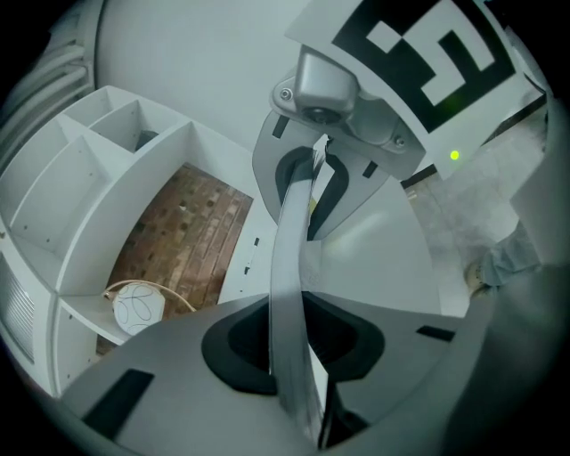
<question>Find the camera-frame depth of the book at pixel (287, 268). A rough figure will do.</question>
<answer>The book at pixel (287, 268) sits about 9 centimetres away.</answer>
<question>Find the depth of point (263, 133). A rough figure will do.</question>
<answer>Point (263, 133) sits about 8 centimetres away.</answer>
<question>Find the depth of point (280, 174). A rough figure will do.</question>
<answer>Point (280, 174) sits about 10 centimetres away.</answer>
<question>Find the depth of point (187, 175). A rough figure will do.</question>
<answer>Point (187, 175) sits about 60 centimetres away.</answer>
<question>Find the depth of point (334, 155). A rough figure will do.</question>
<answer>Point (334, 155) sits about 8 centimetres away.</answer>
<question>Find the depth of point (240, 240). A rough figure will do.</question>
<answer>Point (240, 240) sits about 59 centimetres away.</answer>
